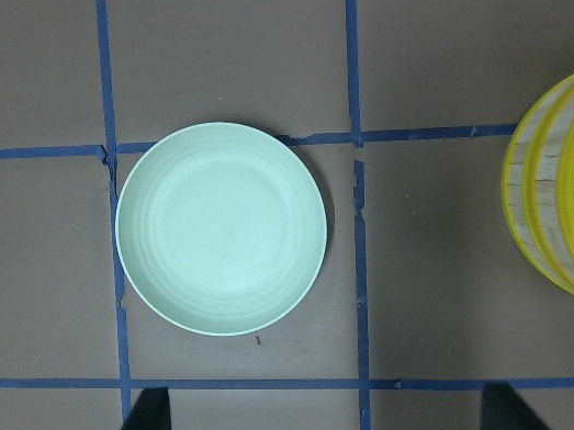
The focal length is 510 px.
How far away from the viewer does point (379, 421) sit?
~0.502 m
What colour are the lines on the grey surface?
The lines are blue.
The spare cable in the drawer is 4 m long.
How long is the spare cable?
4 m
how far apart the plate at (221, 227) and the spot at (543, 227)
~0.282 m
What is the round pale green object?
It is a plate.
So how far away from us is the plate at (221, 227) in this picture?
~0.498 m
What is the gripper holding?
The gripper isn't holding anything.
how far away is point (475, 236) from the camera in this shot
~0.482 m
